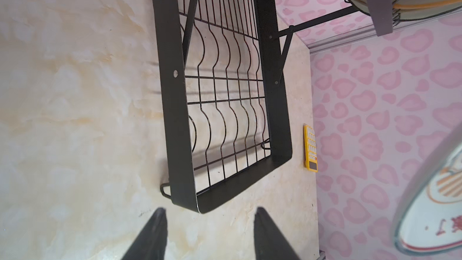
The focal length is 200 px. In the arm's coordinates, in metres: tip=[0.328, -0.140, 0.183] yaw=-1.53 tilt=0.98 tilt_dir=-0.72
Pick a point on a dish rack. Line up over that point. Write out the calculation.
Dish rack: pixel (239, 122)
Going straight down, the gripper lands at: (89, 179)
Offset right in the picture: about 0.254 m
Offset up in the picture: about 0.073 m
Picture right, in the arm's axes = (cos(yaw), sin(yaw)) = (cos(-1.53), sin(-1.53)) = (0.041, -0.999)
Picture up, in the arm's axes = (-sin(yaw), cos(yaw)) = (0.999, 0.041)
Move = offset right * picture right + offset up * picture up = 0.254 * (0.041, -0.999) + 0.073 * (0.999, 0.041) = (0.083, -0.251) m
Target = tip + move = (0.328, -0.140) + (0.083, -0.251) = (0.411, -0.391) m
Distance to move = sqrt(0.083^2 + (-0.251)^2) = 0.264 m
Already lined up (within 0.02 m)? 0.264 >= 0.02, so no
